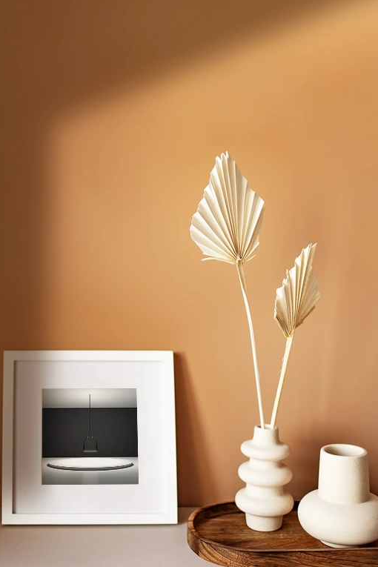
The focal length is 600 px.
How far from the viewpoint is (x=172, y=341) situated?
114cm

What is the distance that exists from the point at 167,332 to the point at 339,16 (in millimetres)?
671

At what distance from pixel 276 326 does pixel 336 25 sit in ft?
1.88

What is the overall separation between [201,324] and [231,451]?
0.24m

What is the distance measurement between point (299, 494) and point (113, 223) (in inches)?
24.0

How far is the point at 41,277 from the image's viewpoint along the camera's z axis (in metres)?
1.13

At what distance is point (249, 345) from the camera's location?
3.73ft

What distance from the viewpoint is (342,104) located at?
112cm

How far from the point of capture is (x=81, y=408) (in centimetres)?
112

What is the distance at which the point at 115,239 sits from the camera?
1.13 m

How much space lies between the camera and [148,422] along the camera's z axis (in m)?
1.11

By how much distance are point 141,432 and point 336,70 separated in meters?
0.76

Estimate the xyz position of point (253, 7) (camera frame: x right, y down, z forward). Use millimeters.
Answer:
(120, -517, 1105)

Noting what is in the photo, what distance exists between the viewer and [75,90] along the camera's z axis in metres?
1.11

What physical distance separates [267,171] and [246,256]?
207 millimetres

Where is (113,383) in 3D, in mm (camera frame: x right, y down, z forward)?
(-139, 182, 1115)

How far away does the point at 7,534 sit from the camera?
1.05 meters

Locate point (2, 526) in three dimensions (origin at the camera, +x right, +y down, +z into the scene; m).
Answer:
(-0.33, 0.42, 1.08)
